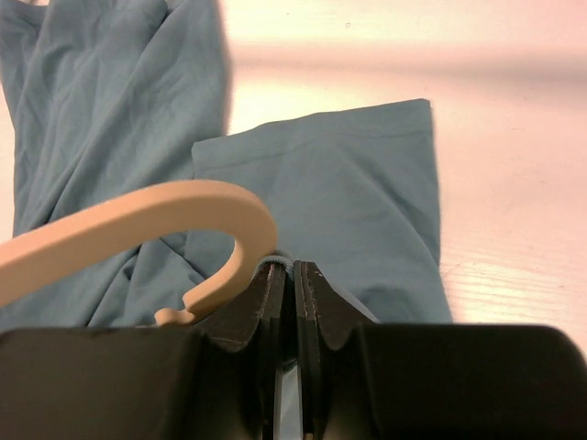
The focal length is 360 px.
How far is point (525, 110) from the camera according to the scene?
0.253 metres

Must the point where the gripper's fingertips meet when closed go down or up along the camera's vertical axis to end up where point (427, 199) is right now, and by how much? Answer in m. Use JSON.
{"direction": "up", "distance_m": 0.034}

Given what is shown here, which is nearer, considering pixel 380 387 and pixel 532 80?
pixel 380 387

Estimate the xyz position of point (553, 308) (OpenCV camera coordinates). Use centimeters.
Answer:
(16.9, 5.8, 22.9)

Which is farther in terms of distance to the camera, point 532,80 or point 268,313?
point 532,80

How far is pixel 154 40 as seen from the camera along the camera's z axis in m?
0.302

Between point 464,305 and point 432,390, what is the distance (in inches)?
9.45

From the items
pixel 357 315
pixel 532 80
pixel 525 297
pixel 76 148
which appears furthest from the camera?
pixel 76 148

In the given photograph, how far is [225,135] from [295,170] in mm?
66

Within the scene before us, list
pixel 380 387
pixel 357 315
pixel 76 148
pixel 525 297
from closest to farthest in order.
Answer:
1. pixel 380 387
2. pixel 357 315
3. pixel 525 297
4. pixel 76 148

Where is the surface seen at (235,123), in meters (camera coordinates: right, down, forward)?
(-0.046, -0.079, 0.300)

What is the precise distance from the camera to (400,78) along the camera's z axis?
0.276 meters

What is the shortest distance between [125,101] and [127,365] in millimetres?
308

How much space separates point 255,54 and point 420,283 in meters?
0.227

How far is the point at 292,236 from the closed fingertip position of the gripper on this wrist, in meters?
0.120

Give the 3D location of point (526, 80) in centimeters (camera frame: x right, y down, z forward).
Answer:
(16.9, -9.9, 25.6)

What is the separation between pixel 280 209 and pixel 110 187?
0.440ft

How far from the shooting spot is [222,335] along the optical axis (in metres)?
0.073

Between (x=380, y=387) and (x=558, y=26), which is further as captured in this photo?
(x=558, y=26)

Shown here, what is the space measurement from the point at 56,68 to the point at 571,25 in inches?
16.10

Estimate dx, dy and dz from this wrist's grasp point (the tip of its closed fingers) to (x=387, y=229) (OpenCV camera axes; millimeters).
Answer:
(69, -13, 107)

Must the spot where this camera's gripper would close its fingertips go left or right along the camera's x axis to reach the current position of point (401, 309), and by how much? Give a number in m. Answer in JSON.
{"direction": "right", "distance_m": 0.074}

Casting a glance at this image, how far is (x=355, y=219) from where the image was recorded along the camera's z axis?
0.264 m

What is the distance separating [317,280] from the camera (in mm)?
115

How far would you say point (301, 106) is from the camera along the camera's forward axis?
290 mm

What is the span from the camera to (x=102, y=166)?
0.944 ft

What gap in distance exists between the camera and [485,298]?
9.39 inches
